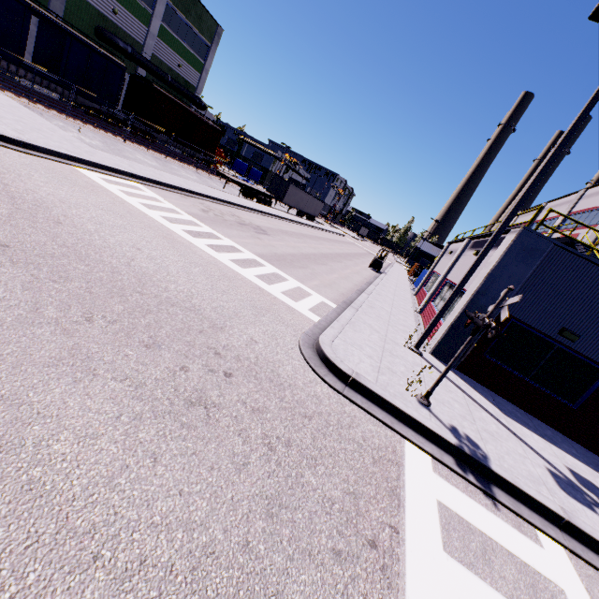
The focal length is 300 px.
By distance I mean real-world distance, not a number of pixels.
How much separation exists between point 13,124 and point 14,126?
19.8 inches

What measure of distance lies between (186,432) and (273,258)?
10.3m

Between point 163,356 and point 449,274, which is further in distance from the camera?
point 449,274

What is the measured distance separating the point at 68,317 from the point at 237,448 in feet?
9.60

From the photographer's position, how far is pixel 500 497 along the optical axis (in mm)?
5156

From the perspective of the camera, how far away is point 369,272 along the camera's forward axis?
84.8 feet

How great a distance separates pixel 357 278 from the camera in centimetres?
1973

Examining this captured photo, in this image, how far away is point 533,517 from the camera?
511 cm

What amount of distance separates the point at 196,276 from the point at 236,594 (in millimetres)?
6200

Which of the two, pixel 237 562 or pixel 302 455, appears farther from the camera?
pixel 302 455

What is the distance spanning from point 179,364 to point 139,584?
254 cm

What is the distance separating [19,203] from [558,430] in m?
16.1

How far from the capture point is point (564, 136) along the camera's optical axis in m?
7.89

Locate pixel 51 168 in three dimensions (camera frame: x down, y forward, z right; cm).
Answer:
(-410, 941, -780)

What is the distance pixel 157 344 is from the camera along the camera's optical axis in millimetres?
4504

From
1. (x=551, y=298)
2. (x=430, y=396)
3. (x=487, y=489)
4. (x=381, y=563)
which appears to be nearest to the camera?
(x=381, y=563)

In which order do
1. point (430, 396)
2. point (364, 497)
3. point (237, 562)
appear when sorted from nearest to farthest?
point (237, 562), point (364, 497), point (430, 396)

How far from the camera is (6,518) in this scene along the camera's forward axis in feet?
6.93

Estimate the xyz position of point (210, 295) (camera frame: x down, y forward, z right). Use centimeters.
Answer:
(-10, 688, -205)

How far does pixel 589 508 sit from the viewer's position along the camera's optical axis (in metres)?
5.94

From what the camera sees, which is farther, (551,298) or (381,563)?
(551,298)

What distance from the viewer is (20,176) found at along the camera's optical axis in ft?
25.2

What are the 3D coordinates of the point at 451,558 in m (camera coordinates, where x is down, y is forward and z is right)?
(3.15, 3.64, 1.85)
